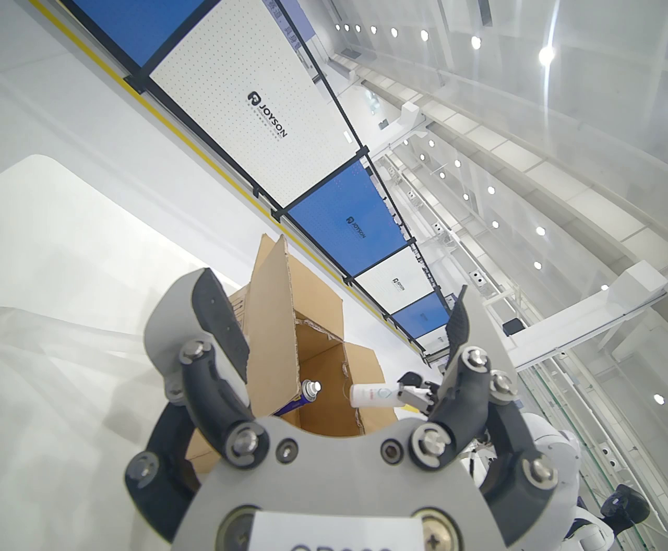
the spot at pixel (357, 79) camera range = 687 centimetres
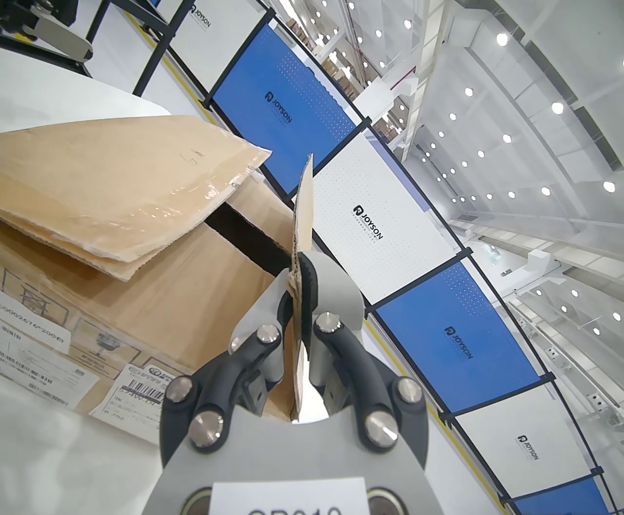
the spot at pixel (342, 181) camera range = 248 centimetres
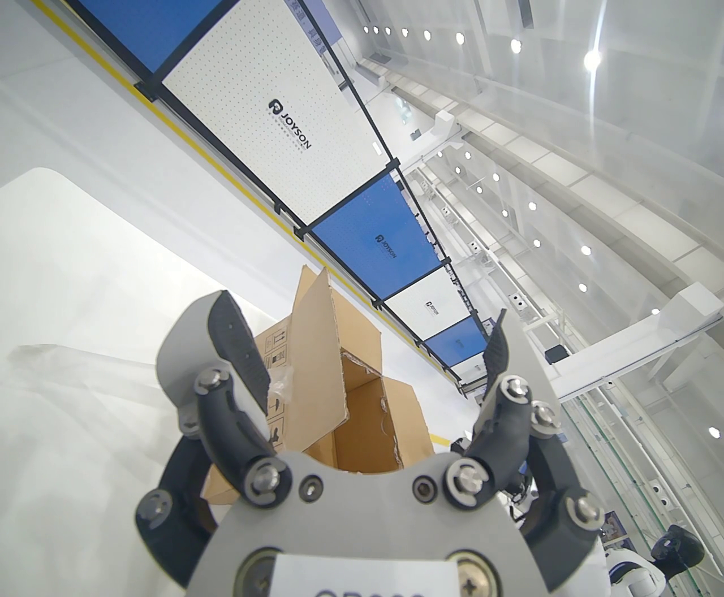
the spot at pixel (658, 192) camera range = 403 centimetres
